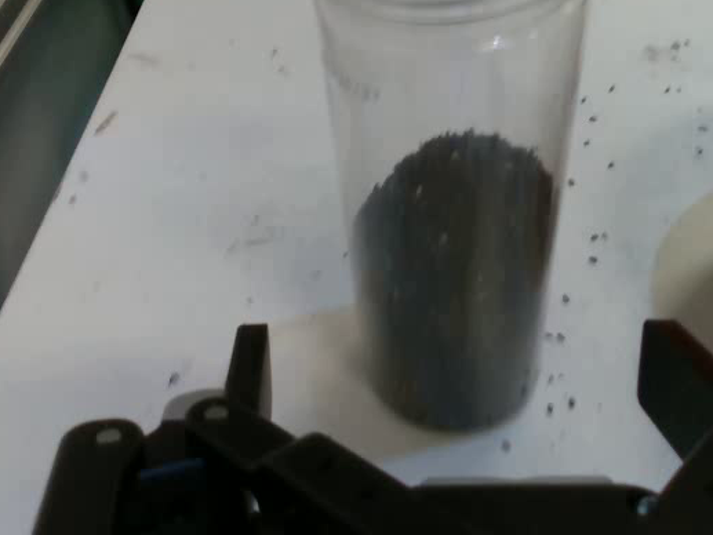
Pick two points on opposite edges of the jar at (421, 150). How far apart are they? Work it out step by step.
Actual span ≈ 5.9 cm
Endpoints: (337, 150), (566, 150)
Span in the image = 566 - 337 = 229 px
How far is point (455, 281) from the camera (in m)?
0.23
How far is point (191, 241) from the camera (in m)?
0.37
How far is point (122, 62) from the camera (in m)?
0.47
